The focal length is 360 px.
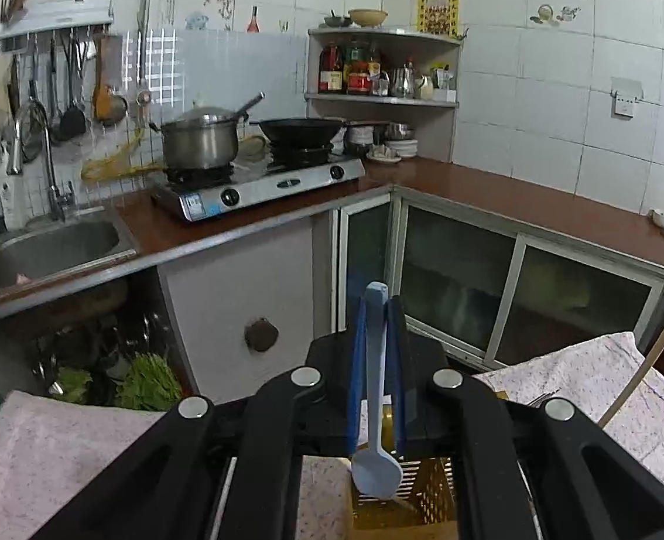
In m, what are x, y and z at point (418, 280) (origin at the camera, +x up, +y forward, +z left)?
(-0.048, 1.473, -0.358)

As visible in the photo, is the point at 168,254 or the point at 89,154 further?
the point at 89,154

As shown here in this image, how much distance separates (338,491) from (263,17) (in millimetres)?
1620

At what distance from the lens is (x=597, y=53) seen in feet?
3.267

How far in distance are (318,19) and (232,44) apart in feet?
1.631

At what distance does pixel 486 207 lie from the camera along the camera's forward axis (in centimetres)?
113.3

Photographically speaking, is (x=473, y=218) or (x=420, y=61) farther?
(x=420, y=61)

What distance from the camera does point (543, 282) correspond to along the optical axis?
3.470 feet

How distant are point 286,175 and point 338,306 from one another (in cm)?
54.4

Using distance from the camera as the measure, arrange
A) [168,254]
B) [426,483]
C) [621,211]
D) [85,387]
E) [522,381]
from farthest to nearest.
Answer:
[621,211], [85,387], [168,254], [522,381], [426,483]

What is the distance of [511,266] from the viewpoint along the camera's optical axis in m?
1.095

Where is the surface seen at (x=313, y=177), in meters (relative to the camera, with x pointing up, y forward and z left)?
(0.297, 1.148, 0.062)

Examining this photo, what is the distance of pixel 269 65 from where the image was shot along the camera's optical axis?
4.549ft

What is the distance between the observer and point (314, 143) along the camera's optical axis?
1.244 metres

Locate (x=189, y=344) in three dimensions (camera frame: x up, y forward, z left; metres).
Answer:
(-0.225, 0.987, 0.417)

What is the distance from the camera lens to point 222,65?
1.242 m

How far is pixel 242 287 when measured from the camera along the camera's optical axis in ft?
3.588

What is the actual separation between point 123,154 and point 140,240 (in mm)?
487

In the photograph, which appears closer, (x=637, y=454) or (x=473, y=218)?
(x=637, y=454)

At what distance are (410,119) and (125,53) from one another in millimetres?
1450

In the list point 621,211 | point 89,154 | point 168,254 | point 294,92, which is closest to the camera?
point 168,254

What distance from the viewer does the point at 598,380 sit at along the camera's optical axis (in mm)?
429

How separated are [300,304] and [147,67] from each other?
1.043 m
